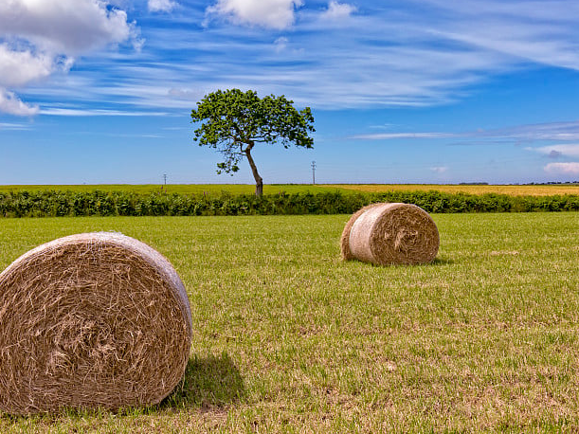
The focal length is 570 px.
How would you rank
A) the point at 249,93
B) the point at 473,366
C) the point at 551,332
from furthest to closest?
the point at 249,93 → the point at 551,332 → the point at 473,366

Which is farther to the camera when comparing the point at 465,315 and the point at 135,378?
the point at 465,315

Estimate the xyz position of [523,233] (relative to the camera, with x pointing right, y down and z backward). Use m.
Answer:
(9.22, 0.65, -22.74)

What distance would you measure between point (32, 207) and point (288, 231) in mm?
22679

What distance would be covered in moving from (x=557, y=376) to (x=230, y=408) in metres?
3.53

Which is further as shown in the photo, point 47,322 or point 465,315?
point 465,315

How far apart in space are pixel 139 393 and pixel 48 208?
36981 millimetres

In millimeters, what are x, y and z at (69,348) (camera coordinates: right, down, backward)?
(-2169, 1295, -5603)

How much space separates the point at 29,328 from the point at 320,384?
2984 mm

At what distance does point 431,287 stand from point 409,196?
112ft

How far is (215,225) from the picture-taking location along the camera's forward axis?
3020 centimetres

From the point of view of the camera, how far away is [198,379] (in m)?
6.24

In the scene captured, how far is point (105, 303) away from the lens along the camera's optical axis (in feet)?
18.6

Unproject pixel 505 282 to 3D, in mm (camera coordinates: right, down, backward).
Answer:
(4342, 1325, -11592)

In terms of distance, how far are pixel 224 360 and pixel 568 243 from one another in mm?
15946

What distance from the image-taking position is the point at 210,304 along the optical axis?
32.3 feet

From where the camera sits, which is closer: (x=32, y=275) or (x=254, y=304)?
(x=32, y=275)

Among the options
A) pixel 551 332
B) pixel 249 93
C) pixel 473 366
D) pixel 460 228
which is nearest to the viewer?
pixel 473 366

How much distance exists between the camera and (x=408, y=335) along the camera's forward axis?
7.83 m

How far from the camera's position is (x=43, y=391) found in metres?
5.56

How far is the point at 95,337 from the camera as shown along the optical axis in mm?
5651

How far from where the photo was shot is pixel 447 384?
6000 millimetres

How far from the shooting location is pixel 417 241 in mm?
14651
